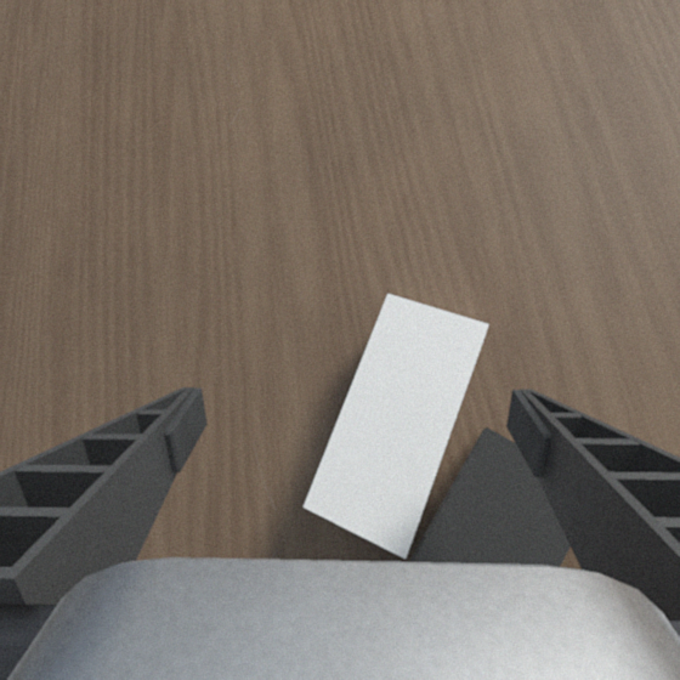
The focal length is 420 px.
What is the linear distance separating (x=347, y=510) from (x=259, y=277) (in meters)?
0.110

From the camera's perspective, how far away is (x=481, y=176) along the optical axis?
0.596 feet

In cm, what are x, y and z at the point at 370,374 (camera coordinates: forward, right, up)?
(14.9, 1.1, -1.2)

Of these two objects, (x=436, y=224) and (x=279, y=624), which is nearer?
(x=279, y=624)

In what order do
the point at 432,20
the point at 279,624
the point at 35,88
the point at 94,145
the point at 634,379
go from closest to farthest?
the point at 279,624
the point at 634,379
the point at 432,20
the point at 94,145
the point at 35,88

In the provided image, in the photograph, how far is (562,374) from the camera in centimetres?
15.5

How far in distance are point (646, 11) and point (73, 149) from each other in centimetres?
29.8

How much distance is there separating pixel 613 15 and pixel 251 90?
17.2 centimetres

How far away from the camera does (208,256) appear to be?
0.206 meters

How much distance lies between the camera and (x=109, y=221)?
228 mm

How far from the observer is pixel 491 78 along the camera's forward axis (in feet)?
0.631

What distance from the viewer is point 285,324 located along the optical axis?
7.37 inches

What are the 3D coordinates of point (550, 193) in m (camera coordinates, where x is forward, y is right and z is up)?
(0.173, 0.086, 0.060)

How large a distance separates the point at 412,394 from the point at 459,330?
0.027 meters

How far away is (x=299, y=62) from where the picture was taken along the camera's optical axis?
0.223 metres

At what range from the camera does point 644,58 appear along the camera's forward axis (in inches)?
6.96

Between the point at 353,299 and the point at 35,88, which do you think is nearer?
the point at 353,299
